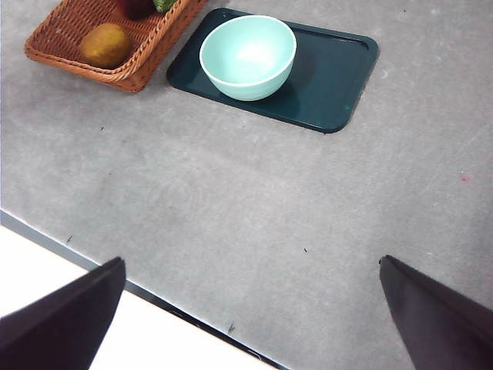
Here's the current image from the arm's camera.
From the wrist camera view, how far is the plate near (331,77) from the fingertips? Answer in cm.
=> approximately 39.3 cm
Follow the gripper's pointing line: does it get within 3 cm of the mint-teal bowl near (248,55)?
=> no
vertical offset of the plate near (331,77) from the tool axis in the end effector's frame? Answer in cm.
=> 3.7 cm up
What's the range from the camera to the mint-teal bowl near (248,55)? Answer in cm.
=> approximately 48.1 cm
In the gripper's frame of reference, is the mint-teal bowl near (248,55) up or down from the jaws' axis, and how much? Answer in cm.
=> 6.3 cm up
